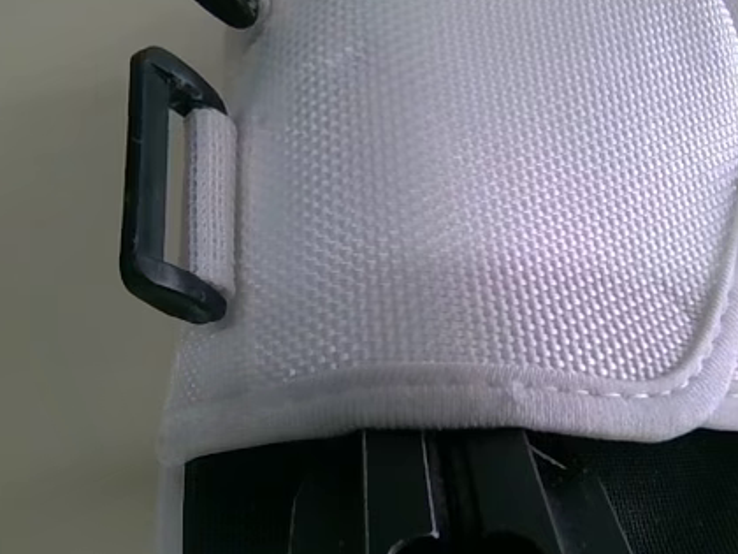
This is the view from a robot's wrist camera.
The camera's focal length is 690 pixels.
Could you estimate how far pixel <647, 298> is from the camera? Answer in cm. It's about 8.0 centimeters away.
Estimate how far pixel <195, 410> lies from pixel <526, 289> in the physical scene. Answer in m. Approximately 0.040 meters.
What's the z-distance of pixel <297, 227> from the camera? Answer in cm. Approximately 7.9 centimeters.
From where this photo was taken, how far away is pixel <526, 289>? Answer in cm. That's 7.3 centimeters.
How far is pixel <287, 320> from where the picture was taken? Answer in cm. It's roughly 7.5 centimeters from the lens.
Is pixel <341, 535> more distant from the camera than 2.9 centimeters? Yes.
